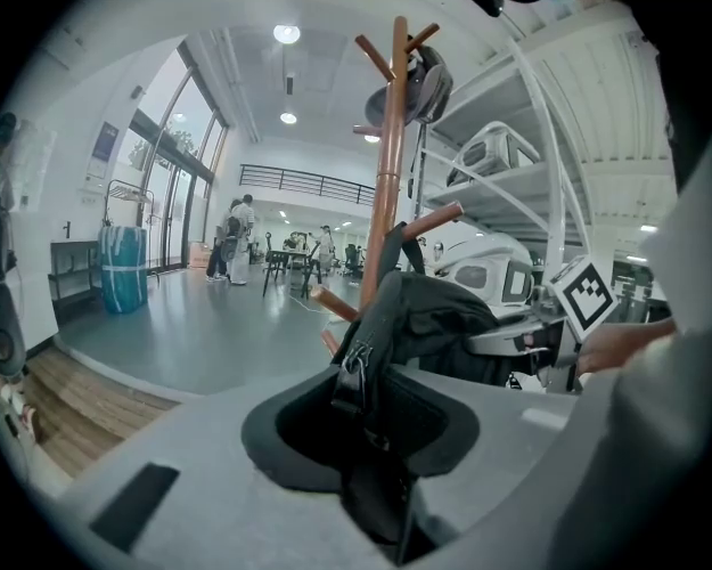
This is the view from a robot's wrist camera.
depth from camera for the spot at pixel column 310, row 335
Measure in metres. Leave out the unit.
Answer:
1.70
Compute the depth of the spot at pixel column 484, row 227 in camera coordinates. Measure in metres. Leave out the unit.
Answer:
0.93
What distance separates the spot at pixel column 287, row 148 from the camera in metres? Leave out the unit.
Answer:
4.73
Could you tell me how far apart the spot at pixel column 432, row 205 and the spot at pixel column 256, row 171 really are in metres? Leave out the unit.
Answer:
6.46
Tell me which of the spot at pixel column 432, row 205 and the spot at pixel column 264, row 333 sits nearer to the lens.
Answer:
spot at pixel column 432, row 205
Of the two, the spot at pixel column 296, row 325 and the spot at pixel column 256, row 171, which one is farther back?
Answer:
spot at pixel column 256, row 171
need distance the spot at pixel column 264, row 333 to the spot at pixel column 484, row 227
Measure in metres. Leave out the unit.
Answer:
2.08
